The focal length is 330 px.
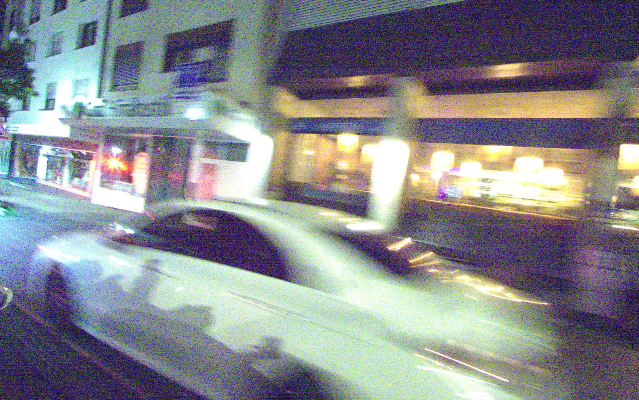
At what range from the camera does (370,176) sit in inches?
511

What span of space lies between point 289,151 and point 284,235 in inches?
313

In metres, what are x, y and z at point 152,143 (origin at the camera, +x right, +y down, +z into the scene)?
(-6.44, -2.42, 12.55)

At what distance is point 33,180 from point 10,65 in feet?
45.6

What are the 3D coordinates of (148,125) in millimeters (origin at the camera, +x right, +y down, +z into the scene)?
(-5172, -2392, 9838)

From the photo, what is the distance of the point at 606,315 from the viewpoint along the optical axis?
486 cm

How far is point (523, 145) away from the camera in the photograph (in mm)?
6333

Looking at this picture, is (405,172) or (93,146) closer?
(405,172)

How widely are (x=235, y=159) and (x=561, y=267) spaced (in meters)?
8.34

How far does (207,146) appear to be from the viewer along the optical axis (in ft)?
35.4

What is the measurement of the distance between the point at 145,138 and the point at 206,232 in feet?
43.2

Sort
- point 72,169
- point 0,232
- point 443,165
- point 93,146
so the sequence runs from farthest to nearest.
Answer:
point 72,169
point 93,146
point 443,165
point 0,232

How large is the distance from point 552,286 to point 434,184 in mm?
13005

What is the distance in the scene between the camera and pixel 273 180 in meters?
9.61

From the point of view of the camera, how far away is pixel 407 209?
783cm

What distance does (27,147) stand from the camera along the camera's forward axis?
22.3 metres

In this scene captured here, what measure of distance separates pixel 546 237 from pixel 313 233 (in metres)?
6.04

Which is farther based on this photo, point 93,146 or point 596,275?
point 93,146

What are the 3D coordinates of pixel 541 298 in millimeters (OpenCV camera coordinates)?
(3767, 1464, 5608)

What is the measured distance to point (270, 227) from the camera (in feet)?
7.19

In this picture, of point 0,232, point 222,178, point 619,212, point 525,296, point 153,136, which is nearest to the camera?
point 525,296

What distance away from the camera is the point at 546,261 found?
5773mm

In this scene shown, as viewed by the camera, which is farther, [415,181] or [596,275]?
[415,181]
